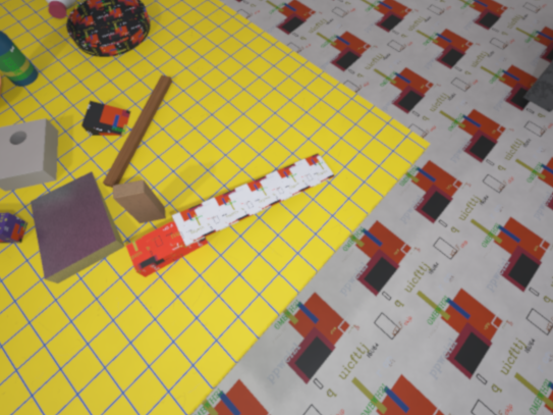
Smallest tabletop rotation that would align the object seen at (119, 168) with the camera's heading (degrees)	17
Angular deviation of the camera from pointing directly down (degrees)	22
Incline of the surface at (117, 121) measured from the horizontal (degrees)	25
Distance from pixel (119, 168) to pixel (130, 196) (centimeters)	13
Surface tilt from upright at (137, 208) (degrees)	0
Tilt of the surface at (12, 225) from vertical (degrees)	0
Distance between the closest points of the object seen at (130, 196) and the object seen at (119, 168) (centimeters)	6
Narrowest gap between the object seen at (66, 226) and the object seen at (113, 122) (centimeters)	7
